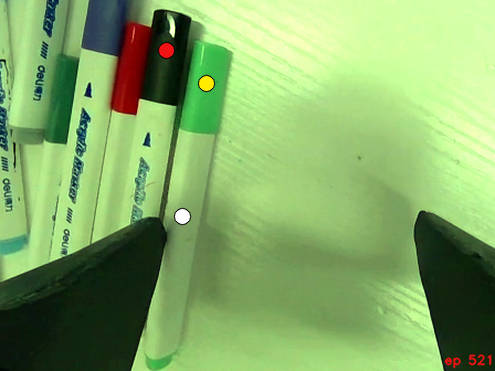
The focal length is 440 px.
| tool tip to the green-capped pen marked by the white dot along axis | 6 millimeters |
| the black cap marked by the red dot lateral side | left |
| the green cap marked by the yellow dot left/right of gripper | left |
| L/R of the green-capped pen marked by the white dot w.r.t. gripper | left |
